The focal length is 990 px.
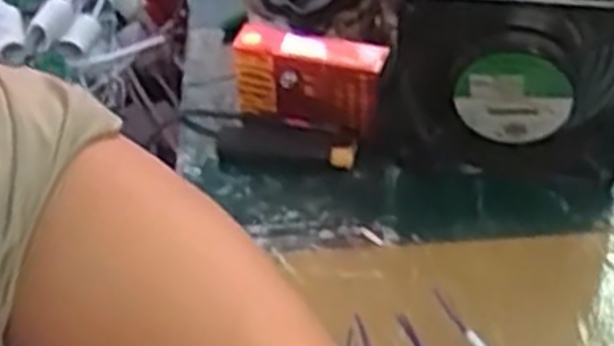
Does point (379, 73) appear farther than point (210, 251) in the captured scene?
Yes

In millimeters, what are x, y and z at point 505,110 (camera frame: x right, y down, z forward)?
(103, -33, 516)

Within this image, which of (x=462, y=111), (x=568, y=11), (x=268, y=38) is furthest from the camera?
(x=268, y=38)

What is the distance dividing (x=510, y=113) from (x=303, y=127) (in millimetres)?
126

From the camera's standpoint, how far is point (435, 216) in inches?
22.46

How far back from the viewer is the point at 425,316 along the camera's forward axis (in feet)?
1.571

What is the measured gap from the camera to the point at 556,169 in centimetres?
54.5

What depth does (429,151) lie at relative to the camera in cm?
56.8

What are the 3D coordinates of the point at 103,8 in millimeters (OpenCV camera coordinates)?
(-188, -152, 910)

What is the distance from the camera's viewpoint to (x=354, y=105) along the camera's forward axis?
0.564 meters

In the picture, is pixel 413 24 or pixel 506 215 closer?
pixel 413 24

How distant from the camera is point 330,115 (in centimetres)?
57.7

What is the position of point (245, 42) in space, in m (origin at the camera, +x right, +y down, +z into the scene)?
(-0.036, -0.077, 0.578)

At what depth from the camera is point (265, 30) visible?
58.4 cm

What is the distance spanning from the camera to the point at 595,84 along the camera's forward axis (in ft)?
1.664

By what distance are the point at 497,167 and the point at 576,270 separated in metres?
0.071

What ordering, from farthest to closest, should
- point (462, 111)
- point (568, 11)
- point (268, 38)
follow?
point (268, 38)
point (462, 111)
point (568, 11)

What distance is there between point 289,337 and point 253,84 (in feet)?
0.923

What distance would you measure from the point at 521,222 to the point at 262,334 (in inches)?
10.09

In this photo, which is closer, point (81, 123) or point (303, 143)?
point (81, 123)

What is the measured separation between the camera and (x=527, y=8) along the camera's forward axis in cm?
47.8

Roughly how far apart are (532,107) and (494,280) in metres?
0.096

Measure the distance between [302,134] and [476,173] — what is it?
4.05 inches
